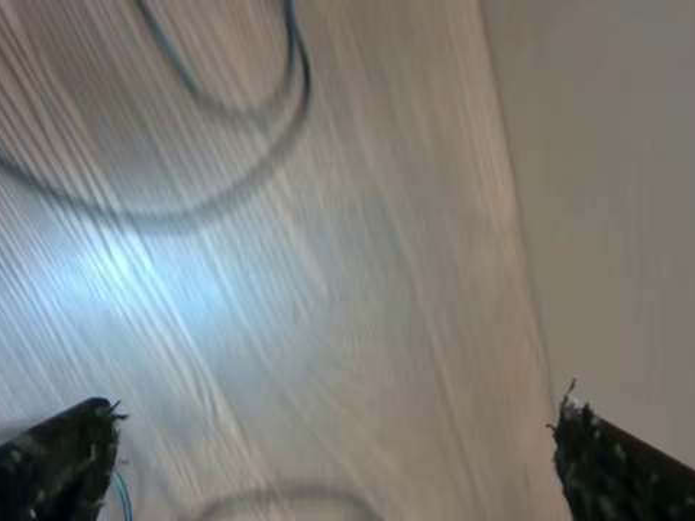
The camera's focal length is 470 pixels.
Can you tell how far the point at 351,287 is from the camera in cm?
43.9 cm
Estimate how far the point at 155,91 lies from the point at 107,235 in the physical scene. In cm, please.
10.5 cm
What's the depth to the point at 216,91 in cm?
34.4 cm
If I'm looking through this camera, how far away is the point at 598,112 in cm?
41.7 cm
